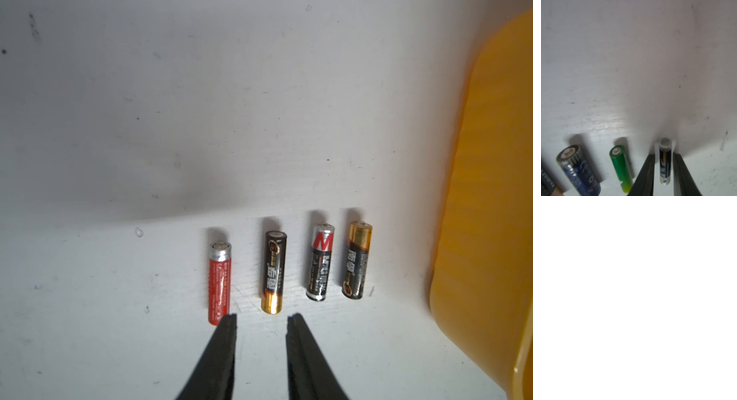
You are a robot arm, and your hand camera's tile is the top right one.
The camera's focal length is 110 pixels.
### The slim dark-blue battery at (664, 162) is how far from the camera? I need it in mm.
Looks like 82 mm.

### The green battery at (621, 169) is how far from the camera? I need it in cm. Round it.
The camera is 9 cm from the green battery at (621, 169).

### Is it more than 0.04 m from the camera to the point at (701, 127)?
yes

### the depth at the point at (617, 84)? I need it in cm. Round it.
Estimated at 7 cm.

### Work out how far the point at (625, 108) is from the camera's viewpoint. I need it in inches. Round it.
Roughly 3 in.

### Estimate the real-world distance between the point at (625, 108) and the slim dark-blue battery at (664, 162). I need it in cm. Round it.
5 cm or so.

